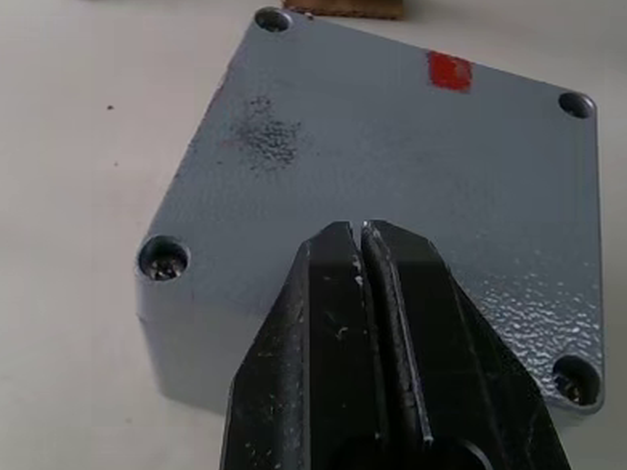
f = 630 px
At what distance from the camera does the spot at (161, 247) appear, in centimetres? 10.3
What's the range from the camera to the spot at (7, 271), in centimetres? 15.7
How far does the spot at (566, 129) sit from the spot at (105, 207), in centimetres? 11.8
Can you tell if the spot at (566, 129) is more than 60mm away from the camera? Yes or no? yes
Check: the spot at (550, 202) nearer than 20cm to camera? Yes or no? yes
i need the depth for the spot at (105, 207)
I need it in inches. 6.8
